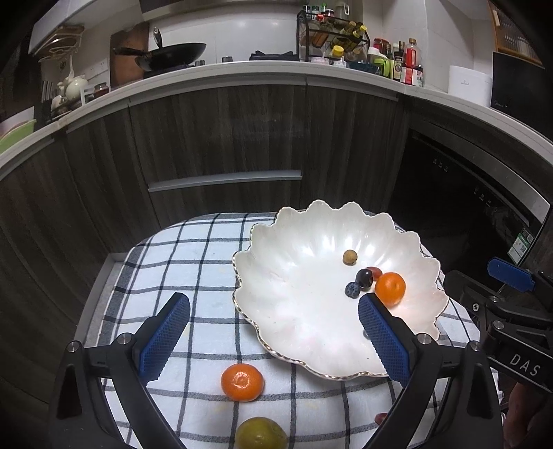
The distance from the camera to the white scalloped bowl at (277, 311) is 26.2 cm.
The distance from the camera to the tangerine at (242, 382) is 17.2 cm.
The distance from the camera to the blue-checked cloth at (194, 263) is 33.2 cm.
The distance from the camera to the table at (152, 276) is 30.4 cm.
